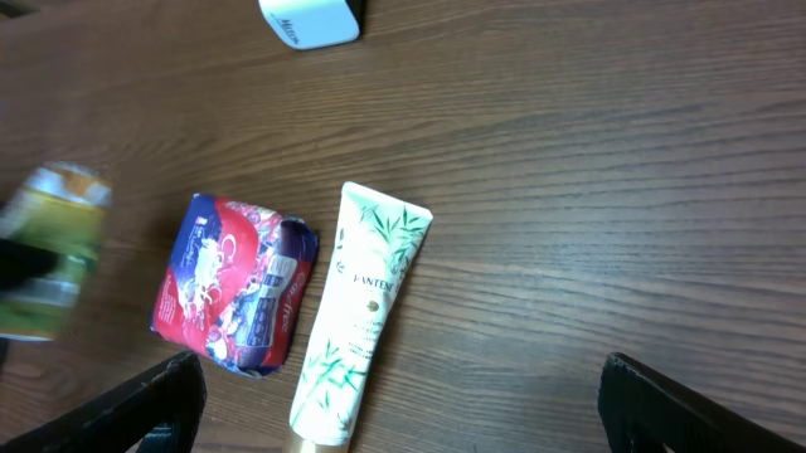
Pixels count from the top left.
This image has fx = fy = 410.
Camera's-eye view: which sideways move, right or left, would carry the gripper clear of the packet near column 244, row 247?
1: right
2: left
1

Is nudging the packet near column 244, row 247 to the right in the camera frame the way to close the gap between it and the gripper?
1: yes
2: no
1

